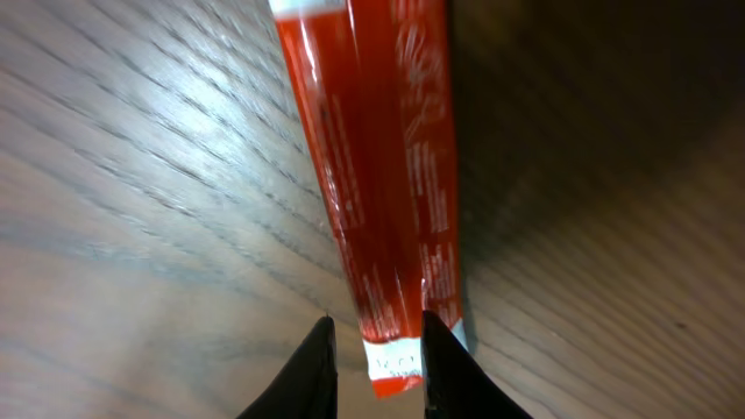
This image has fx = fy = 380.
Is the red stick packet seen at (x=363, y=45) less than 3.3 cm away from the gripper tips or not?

Nope

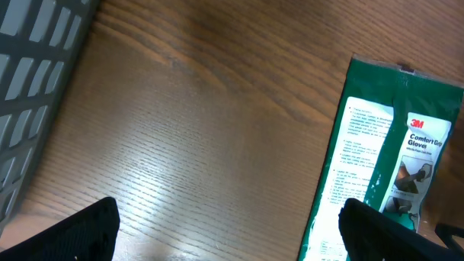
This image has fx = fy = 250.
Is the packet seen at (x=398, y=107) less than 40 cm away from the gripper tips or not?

Yep

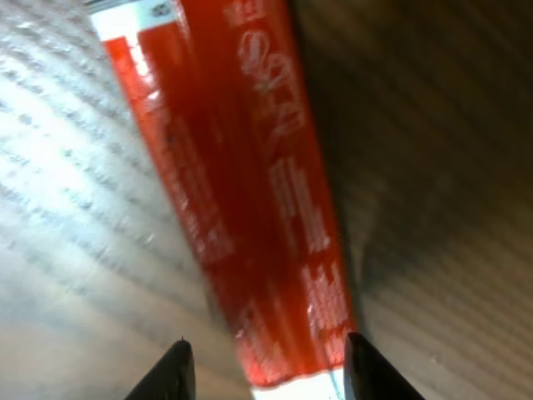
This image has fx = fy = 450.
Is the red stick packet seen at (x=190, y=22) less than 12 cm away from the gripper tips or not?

Yep

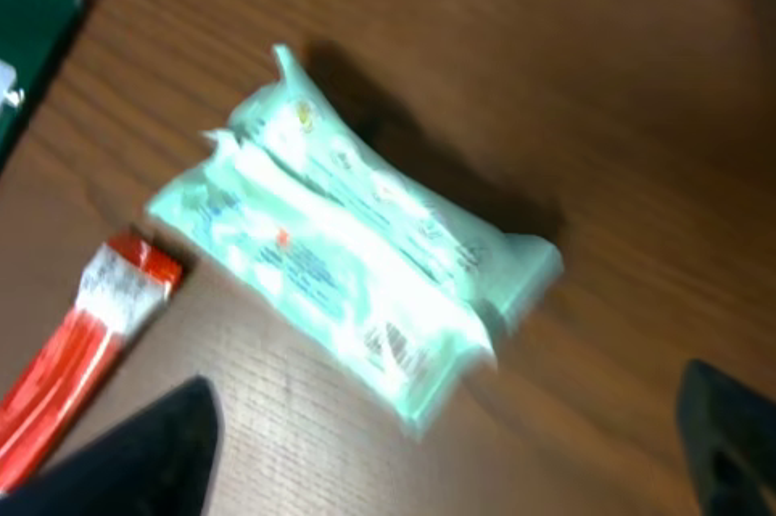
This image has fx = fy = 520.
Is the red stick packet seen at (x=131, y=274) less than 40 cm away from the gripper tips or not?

Yep

